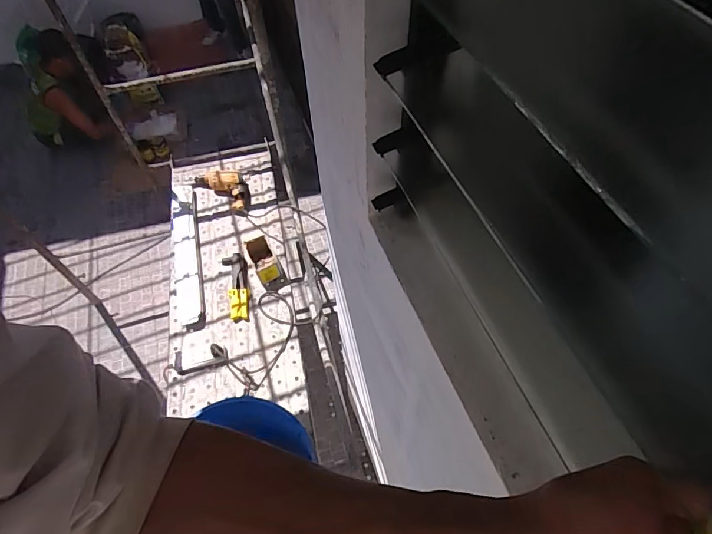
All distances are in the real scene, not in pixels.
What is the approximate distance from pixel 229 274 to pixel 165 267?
1.301 meters

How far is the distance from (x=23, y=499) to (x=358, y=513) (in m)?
0.164

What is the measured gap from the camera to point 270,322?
1.480m

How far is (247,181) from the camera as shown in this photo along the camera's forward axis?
6.175 ft

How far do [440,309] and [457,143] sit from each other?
0.180 metres

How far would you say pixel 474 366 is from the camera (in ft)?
1.530

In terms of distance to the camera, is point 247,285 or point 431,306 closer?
point 431,306

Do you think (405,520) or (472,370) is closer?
(405,520)

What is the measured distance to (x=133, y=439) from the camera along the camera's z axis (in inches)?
9.62

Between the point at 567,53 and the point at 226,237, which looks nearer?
the point at 567,53

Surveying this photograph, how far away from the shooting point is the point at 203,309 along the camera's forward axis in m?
1.516

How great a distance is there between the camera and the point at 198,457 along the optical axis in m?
0.268

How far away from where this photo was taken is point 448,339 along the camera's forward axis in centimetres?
48.7

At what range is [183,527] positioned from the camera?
0.813 ft

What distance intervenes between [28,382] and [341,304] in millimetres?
2365

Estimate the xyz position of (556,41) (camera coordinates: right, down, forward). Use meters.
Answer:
(0.178, -0.200, 0.386)

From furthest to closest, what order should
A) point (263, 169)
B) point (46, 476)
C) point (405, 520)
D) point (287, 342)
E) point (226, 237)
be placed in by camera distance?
point (263, 169)
point (226, 237)
point (287, 342)
point (405, 520)
point (46, 476)

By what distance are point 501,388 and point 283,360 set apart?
41.21 inches

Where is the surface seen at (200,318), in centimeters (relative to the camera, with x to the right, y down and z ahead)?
(-52.4, 17.1, 148.5)

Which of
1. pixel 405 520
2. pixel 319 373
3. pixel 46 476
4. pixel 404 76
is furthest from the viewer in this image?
pixel 319 373

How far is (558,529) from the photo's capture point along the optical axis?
0.711 ft

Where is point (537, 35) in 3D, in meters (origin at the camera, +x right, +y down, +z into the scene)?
(0.159, -0.203, 0.381)
